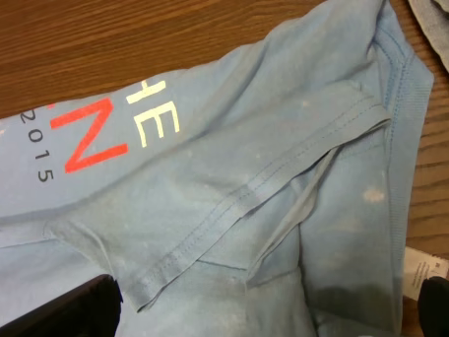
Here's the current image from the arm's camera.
Relative to the camera, the small white tag sits at a depth of 17.7 cm.
Measured against the claw, the small white tag lies right.
